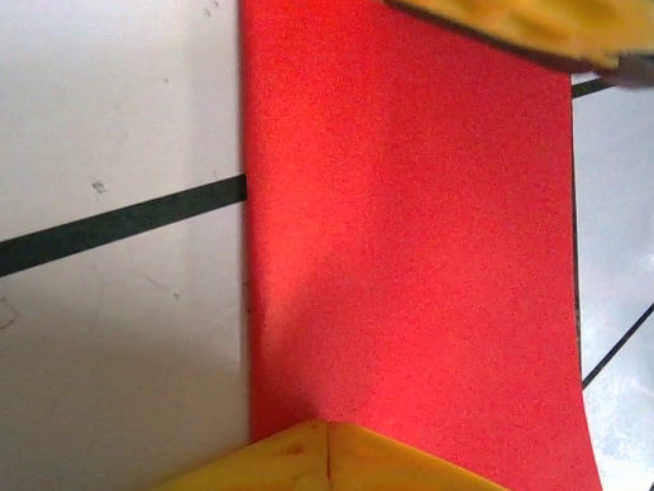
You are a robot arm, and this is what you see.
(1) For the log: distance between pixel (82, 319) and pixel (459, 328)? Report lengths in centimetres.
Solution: roughly 8.5 cm
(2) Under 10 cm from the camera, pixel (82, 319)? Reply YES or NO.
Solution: YES
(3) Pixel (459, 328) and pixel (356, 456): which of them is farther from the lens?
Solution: Pixel (459, 328) is further.
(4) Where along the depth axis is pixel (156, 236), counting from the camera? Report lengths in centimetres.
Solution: 6.9 cm from the camera.
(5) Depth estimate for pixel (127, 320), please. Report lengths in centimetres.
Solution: The camera is 6.7 cm from pixel (127, 320).
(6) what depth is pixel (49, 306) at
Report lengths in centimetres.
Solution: Estimated at 6.1 cm.
